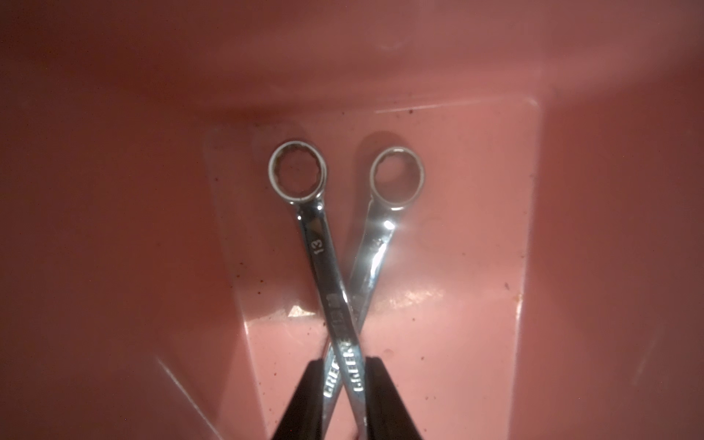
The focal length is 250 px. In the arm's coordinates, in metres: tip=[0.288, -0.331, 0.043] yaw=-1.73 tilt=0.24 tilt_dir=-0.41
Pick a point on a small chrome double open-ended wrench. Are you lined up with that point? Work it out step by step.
Small chrome double open-ended wrench: at (343, 318)
Where the gripper would land: (346, 333)
Gap right in the image ≈ -0.001 m
Gap up in the image ≈ 0.007 m
Image right, in the arm's axes = (cos(yaw), sin(yaw)) = (cos(-1.73), sin(-1.73)) = (-0.159, -0.987)
Image up, in the arm's axes = (-sin(yaw), cos(yaw)) = (0.987, -0.159)
Move = gap right · image right + gap up · image up = -0.001 · (-0.159, -0.987) + 0.007 · (0.987, -0.159) = (0.007, 0.000) m
New position = tip + move = (0.288, -0.331) + (0.007, 0.000) = (0.295, -0.331) m
Length of the move = √(0.007² + 0.000²) = 0.007 m
Lined up (within 0.02 m)? 0.007 < 0.02, so yes
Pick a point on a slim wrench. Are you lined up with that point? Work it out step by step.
Slim wrench: at (385, 211)
Where the gripper would land: (346, 333)
Gap right in the image ≈ 0.017 m
Gap up in the image ≈ 0.051 m
Image right, in the arm's axes = (cos(yaw), sin(yaw)) = (cos(-1.73), sin(-1.73)) = (-0.159, -0.987)
Image up, in the arm's axes = (-sin(yaw), cos(yaw)) = (0.987, -0.159)
Move = gap right · image right + gap up · image up = 0.017 · (-0.159, -0.987) + 0.051 · (0.987, -0.159) = (0.048, -0.025) m
New position = tip + move = (0.288, -0.331) + (0.048, -0.025) = (0.336, -0.356) m
Length of the move = √(0.048² + (-0.025)²) = 0.054 m
Lined up (within 0.02 m)? 0.054 ≥ 0.02, so no
